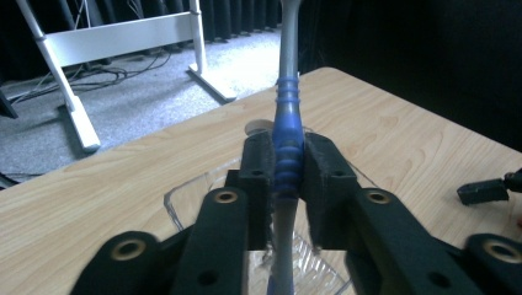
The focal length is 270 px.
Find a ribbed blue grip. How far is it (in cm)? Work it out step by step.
Position in the image: (287, 135)
Opposite edges: (272, 137), (303, 137)
Apparent size = 303 - 272 = 31 px
Real size ≈ 1.2 cm
Distance from the camera = focal length × real size / apparent size = 270 × 1.2 / 31 = 10.5 cm
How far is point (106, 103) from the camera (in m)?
1.427
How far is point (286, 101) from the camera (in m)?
0.111
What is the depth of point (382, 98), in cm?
46.0
